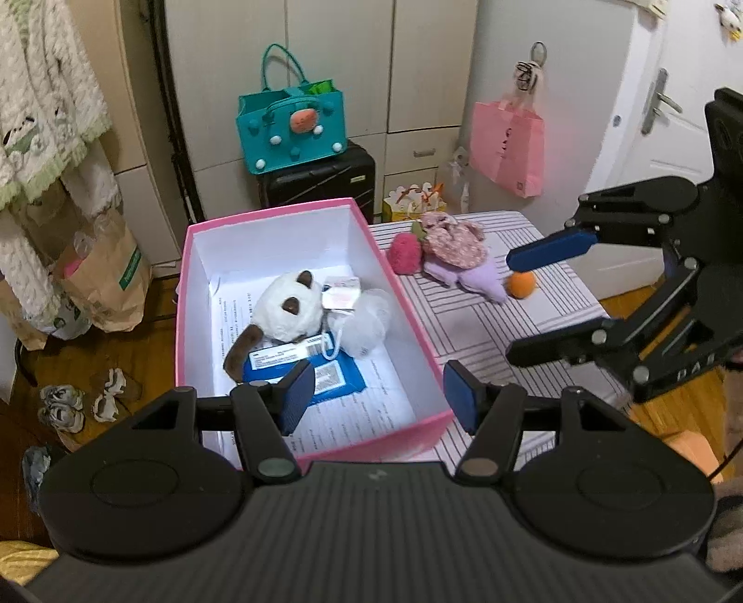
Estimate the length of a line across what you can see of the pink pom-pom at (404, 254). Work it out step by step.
Physical size ≈ 5.7 cm
Endpoints: (401, 233), (407, 275)
Size in pixels = sqrt((407 - 401)^2 + (275 - 233)^2) = 42 px
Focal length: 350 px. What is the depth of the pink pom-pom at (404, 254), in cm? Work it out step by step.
Depth = focal length * physical size / size in pixels = 350 * 5.7 / 42 = 47.5 cm
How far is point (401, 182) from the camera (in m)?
1.39
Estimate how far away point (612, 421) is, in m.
0.07
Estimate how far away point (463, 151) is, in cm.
129.3
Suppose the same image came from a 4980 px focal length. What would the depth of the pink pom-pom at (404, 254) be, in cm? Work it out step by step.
Depth = focal length * physical size / size in pixels = 4980 * 5.7 / 42 = 675.9 cm
